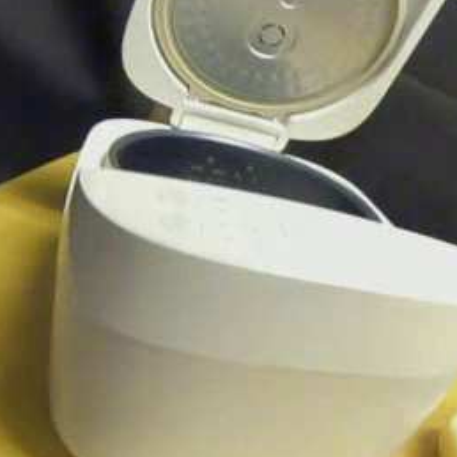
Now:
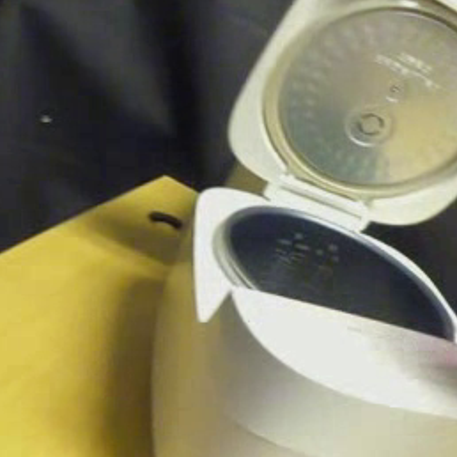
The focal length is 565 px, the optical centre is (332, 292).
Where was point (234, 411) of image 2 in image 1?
[101, 312]
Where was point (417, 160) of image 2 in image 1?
[328, 68]
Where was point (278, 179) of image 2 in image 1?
[183, 105]
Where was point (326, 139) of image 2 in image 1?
[228, 56]
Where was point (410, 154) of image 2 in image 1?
[320, 63]
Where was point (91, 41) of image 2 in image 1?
[6, 21]
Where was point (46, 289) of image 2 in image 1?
out of view
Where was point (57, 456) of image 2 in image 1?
out of view
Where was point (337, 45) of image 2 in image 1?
out of view
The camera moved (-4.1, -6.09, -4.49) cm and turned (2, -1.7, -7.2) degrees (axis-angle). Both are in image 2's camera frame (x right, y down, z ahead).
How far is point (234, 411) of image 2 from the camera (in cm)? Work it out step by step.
Match in image 1: (101, 312)
Lens distortion: too large to triangulate
Depth: about 26.1 cm
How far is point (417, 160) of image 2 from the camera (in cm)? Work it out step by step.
Match in image 1: (328, 68)
Lens distortion: too large to triangulate
Depth: about 49.6 cm
